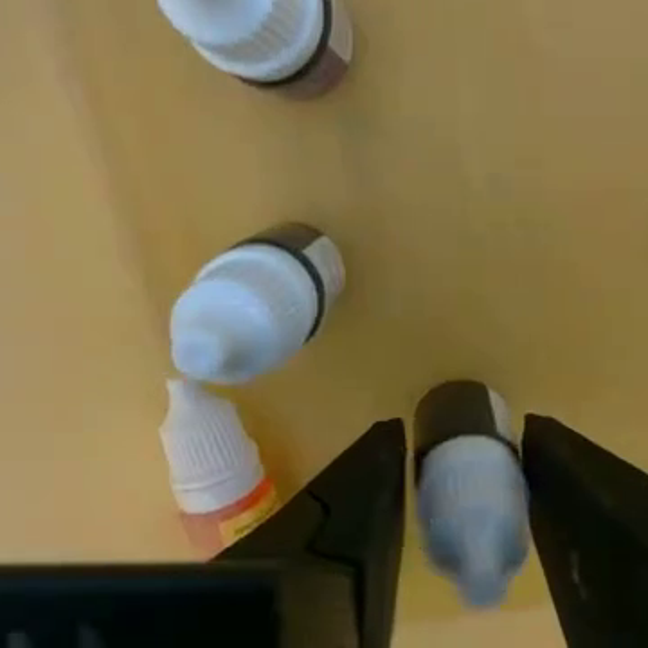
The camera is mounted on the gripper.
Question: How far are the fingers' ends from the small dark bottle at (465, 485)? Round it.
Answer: 2 centimetres

